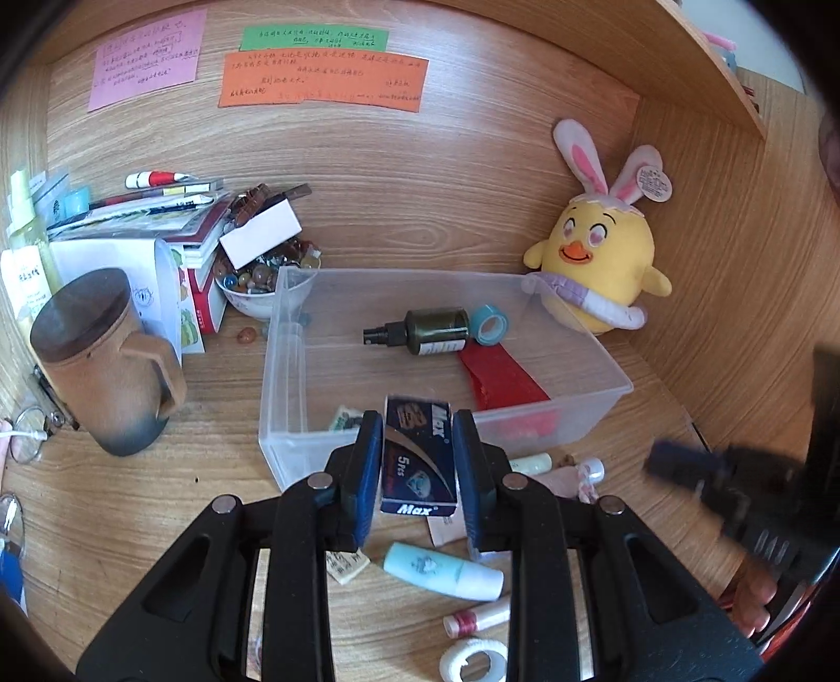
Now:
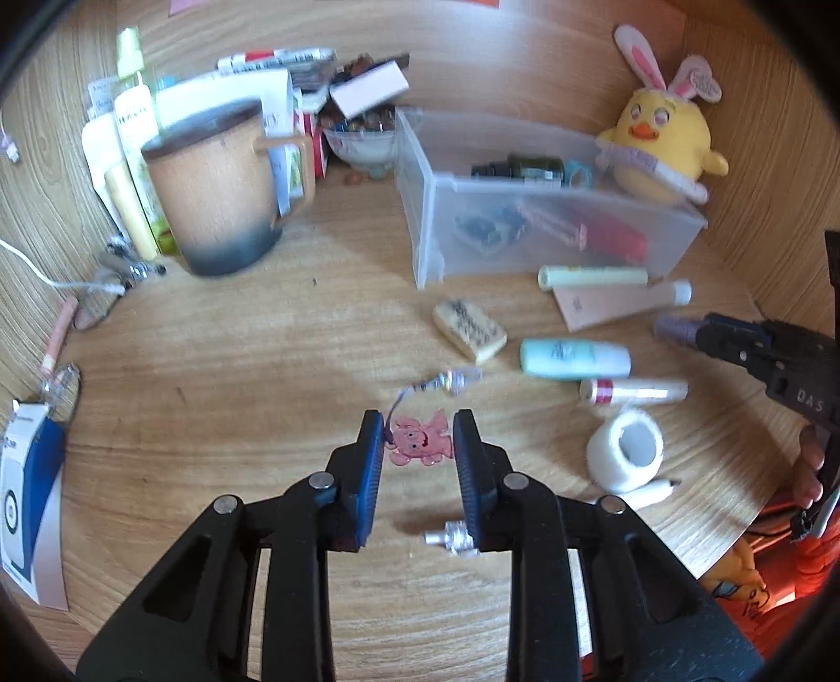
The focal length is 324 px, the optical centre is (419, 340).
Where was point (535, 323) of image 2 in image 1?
[403, 540]
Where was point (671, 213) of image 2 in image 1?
[582, 398]
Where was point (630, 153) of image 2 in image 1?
[557, 283]
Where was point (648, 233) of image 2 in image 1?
[551, 422]
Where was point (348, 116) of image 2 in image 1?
[237, 267]
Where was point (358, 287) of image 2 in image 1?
[233, 493]
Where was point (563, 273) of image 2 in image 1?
hidden
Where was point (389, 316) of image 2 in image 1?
hidden
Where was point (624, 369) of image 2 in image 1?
[492, 593]
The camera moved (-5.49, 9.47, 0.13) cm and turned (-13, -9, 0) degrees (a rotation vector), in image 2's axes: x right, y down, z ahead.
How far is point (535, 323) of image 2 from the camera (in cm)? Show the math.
In image 1: (403, 540)
Lens distortion: too large to triangulate
Estimated depth ≈ 19.9 cm
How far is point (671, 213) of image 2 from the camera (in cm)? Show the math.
In image 1: (582, 398)
Lens distortion: too large to triangulate
Estimated depth ≈ 17.8 cm
